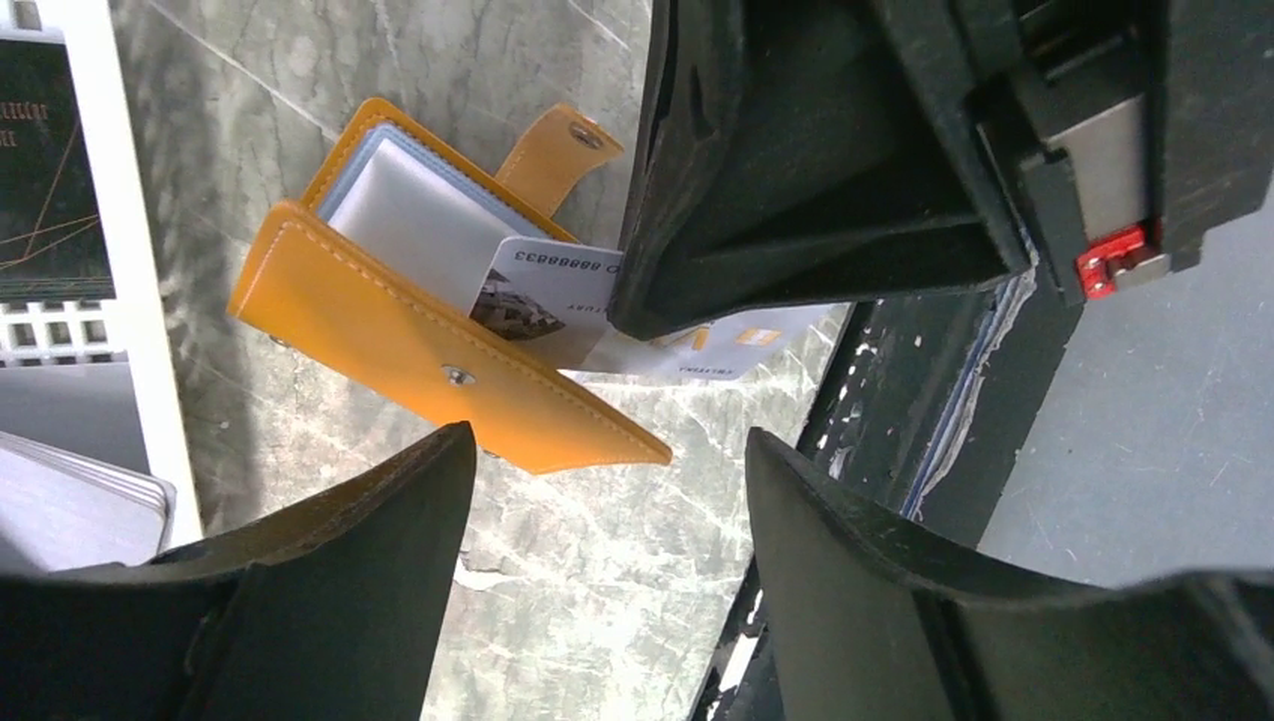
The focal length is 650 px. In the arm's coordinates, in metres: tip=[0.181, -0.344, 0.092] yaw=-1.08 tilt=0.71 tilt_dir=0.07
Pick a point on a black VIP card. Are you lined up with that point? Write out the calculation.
Black VIP card: at (54, 269)
Spot straight below the gripper: (599, 429)
Offset right in the picture ≈ -0.127 m
Offset up in the picture ≈ 0.035 m
Picture right, in the arm's axes = (cos(yaw), sin(yaw)) = (cos(-1.08), sin(-1.08)) = (0.471, -0.882)
Picture up, in the arm's axes = (-sin(yaw), cos(yaw)) = (0.882, 0.471)
Move = offset right × picture right + offset up × picture up = -0.127 × (0.471, -0.882) + 0.035 × (0.882, 0.471) = (-0.029, 0.128) m
Target = tip + move = (0.181, -0.344) + (-0.029, 0.128) = (0.152, -0.216) m
Distance to move = √((-0.029)² + 0.128²) = 0.131 m
Lined up (within 0.02 m)? 0.131 ≥ 0.02, so no
